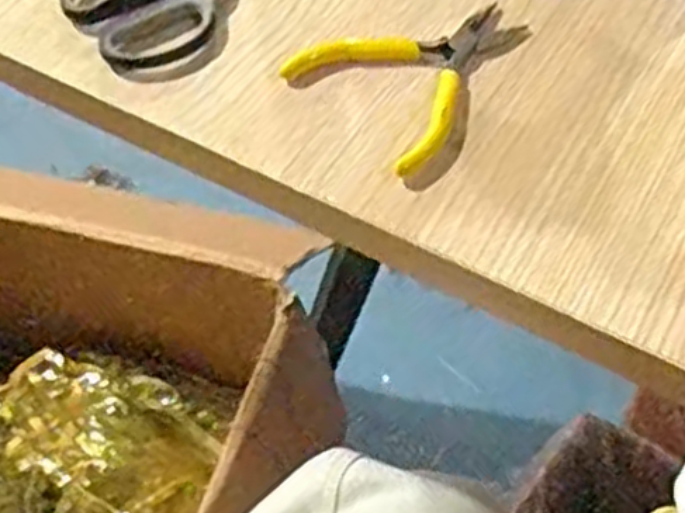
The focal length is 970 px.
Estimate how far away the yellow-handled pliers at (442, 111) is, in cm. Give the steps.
Edge pixels: (279, 76), (500, 12)
Actual size across the line of sight ≈ 10.9 cm
Apparent size = √((500 − 279)² + (76 − 12)²) = 230 px
Distance from the camera = focal length × actual size / apparent size = 970 × 10.9 / 230 = 46.0 cm
